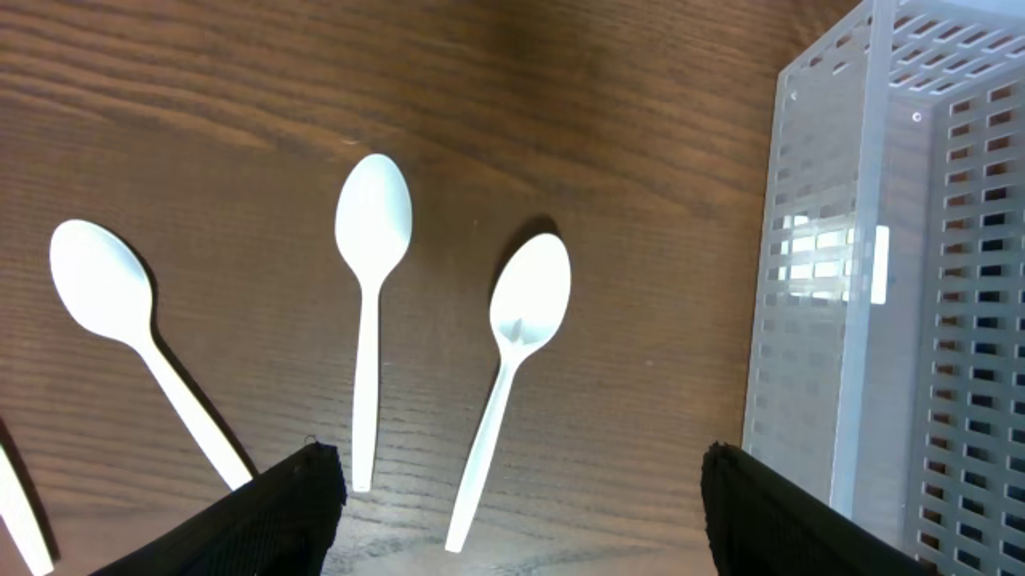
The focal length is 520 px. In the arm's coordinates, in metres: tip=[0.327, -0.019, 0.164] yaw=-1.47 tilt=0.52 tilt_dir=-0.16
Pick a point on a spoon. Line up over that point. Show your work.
Spoon: pixel (101, 279)
Spot straight below the gripper: (463, 370)
Offset right in the picture ≈ -0.172 m
Offset up in the picture ≈ 0.044 m
Picture right, in the arm's axes = (cos(yaw), sin(yaw)) = (cos(-1.47), sin(-1.47)) = (0.101, -0.995)
Picture up, in the arm's axes = (-sin(yaw), cos(yaw)) = (0.995, 0.101)
Move = offset right * picture right + offset up * picture up = -0.172 * (0.101, -0.995) + 0.044 * (0.995, 0.101) = (0.026, 0.176) m
Goal = tip + move = (0.327, -0.019) + (0.026, 0.176) = (0.353, 0.157) m
Distance to move = sqrt(0.026^2 + 0.176^2) = 0.178 m
Already lined up (within 0.02 m)? 0.178 >= 0.02, so no
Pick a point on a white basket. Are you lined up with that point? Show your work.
White basket: pixel (884, 416)
Spot straight below the gripper: (463, 370)
Offset right in the picture ≈ 0.244 m
Offset up in the picture ≈ -0.029 m
Picture right, in the arm's axes = (cos(yaw), sin(yaw)) = (cos(-1.47), sin(-1.47)) = (0.101, -0.995)
Picture up, in the arm's axes = (-sin(yaw), cos(yaw)) = (0.995, 0.101)
Move = offset right * picture right + offset up * picture up = 0.244 * (0.101, -0.995) + (-0.029) * (0.995, 0.101) = (-0.004, -0.246) m
Goal = tip + move = (0.327, -0.019) + (-0.004, -0.246) = (0.323, -0.265) m
Distance to move = sqrt((-0.004)^2 + (-0.246)^2) = 0.246 m
Lined up (within 0.02 m)? 0.246 >= 0.02, so no
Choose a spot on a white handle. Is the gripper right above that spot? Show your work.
White handle: pixel (200, 424)
Spot straight below the gripper: (463, 370)
Offset right in the picture ≈ -0.126 m
Offset up in the picture ≈ -0.025 m
Picture right, in the arm's axes = (cos(yaw), sin(yaw)) = (cos(-1.47), sin(-1.47)) = (0.101, -0.995)
Picture up, in the arm's axes = (-sin(yaw), cos(yaw)) = (0.995, 0.101)
Move = offset right * picture right + offset up * picture up = -0.126 * (0.101, -0.995) + (-0.025) * (0.995, 0.101) = (-0.038, 0.123) m
Goal = tip + move = (0.327, -0.019) + (-0.038, 0.123) = (0.289, 0.104) m
Distance to move = sqrt((-0.038)^2 + 0.123^2) = 0.129 m
Lined up (within 0.02 m)? 0.129 >= 0.02, so no
